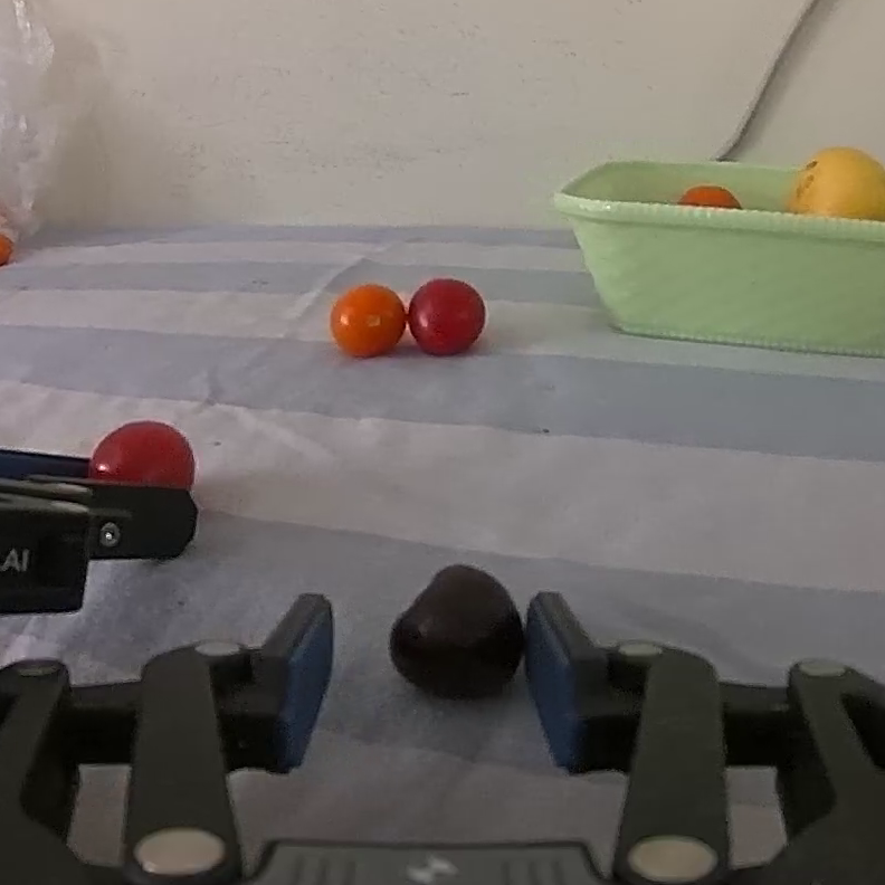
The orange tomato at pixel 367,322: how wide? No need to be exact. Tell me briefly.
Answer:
About 28 mm across.
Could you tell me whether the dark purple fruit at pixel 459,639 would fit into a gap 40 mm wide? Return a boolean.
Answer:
true
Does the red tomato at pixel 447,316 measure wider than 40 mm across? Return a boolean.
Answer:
false
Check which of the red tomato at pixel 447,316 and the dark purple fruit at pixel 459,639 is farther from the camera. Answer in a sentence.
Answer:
The red tomato sits farther back.
